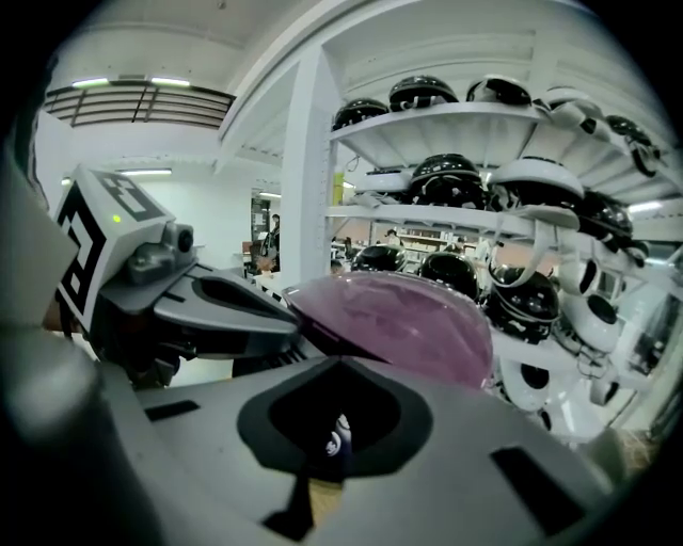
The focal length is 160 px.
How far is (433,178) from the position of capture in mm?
468

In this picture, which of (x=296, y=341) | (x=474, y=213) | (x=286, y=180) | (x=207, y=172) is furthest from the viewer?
(x=207, y=172)

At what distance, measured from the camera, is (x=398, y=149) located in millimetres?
788

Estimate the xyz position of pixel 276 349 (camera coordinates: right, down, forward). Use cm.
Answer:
(-5.2, 5.7, 11.4)

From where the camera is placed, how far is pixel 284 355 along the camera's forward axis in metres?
0.122

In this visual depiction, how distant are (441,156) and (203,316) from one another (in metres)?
0.785

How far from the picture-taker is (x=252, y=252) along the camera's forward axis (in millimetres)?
3463

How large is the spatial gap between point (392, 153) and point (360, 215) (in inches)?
21.99

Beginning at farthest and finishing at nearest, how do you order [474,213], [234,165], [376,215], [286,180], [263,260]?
1. [234,165]
2. [263,260]
3. [286,180]
4. [376,215]
5. [474,213]

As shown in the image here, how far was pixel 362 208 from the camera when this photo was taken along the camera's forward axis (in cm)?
68.0

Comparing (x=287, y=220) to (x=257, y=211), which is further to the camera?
(x=257, y=211)

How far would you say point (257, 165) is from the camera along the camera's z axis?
3269 mm

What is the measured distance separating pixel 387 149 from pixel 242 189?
13.047ft

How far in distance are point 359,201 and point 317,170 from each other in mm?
326

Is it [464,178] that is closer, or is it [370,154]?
[464,178]

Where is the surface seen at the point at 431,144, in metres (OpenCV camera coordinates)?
(0.469, -0.701, 0.657)

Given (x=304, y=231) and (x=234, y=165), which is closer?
(x=304, y=231)

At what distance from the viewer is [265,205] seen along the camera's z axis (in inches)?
222.52

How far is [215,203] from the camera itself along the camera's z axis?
114.72 inches

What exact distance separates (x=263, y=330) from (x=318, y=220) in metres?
0.825

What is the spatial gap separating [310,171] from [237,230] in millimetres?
3729

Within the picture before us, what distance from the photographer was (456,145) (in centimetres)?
59.9

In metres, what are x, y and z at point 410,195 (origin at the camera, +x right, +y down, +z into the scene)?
(0.298, -0.359, 0.650)
